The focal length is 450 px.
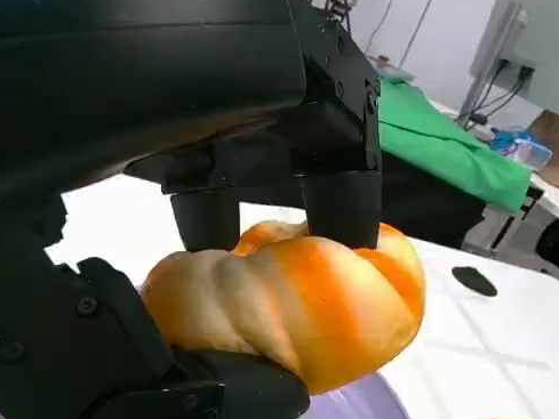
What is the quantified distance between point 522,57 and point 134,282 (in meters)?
1.208

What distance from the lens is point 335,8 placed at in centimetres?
111.1

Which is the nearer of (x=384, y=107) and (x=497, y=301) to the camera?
(x=497, y=301)

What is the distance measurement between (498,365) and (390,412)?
177mm

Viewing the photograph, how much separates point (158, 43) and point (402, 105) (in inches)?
36.94

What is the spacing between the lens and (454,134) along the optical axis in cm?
80.7

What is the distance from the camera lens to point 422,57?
1967 mm

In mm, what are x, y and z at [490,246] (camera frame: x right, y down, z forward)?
(382, 66, 785)

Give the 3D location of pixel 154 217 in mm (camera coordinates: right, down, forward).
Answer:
(-109, 7, 407)

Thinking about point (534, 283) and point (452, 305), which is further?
point (534, 283)

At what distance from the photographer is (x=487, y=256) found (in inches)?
30.89

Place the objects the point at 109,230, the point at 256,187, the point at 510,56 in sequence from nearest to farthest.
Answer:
the point at 109,230 < the point at 256,187 < the point at 510,56

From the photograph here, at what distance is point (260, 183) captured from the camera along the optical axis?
0.693 meters

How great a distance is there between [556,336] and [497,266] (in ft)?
0.456

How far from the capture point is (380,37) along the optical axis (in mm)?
1933

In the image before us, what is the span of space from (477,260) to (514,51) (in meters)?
0.883

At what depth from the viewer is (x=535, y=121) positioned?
118.5cm

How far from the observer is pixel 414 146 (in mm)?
703

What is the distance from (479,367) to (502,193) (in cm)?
44.1

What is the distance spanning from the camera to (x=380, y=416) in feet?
0.816

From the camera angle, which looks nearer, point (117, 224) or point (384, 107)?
point (117, 224)

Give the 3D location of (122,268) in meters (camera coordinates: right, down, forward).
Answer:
(-0.111, 0.043, 0.328)

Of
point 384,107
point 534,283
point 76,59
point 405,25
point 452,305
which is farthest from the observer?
point 405,25
